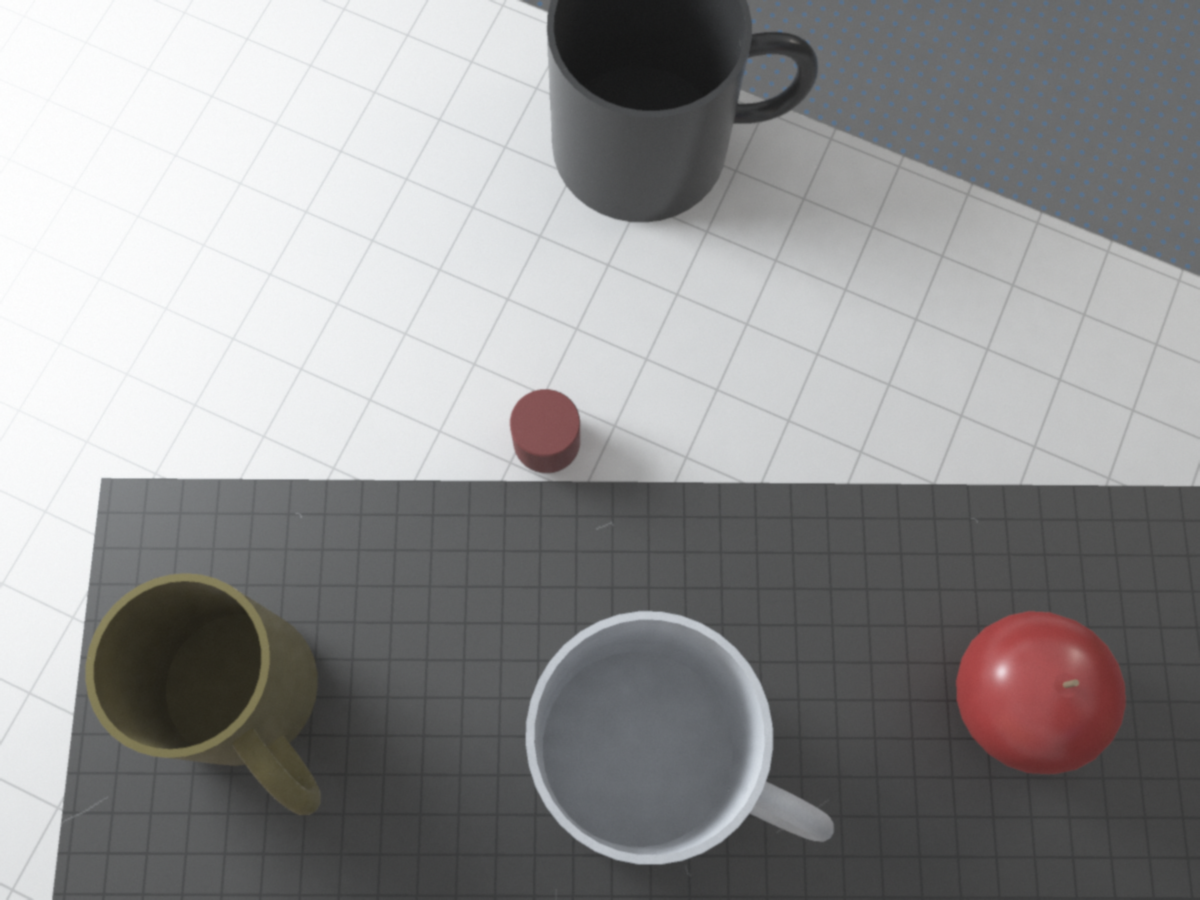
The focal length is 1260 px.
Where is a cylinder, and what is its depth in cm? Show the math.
Position in the image: (545, 430)
Edge pixels: (545, 389), (545, 473)
Span in the image = 473 - 389 = 84 px
Actual span ≈ 4.0 cm
Distance = focal length * actual span / span in the image = 1260 * 4.0 / 84 = 60.0 cm
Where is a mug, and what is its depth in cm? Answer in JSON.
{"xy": [656, 741], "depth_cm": 55.8}
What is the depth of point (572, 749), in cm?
55.7
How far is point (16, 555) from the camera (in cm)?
58.2
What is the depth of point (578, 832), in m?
0.450
